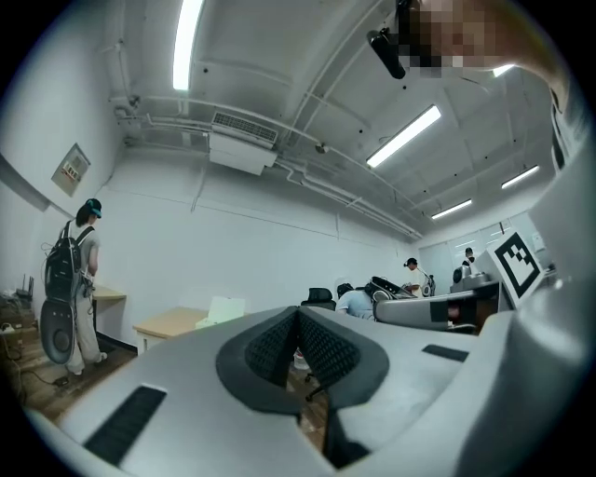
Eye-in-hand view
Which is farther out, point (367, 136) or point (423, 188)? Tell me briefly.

Point (423, 188), I'd say.

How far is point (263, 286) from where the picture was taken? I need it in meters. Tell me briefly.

1.94 m from the camera.

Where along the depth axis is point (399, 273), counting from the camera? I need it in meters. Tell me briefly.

I'd say 3.79 m.

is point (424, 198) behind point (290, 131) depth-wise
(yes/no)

yes

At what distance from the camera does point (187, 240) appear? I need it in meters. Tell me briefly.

Estimated at 1.63 m.

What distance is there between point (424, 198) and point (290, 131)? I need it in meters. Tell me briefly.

The distance is about 4.86 m.

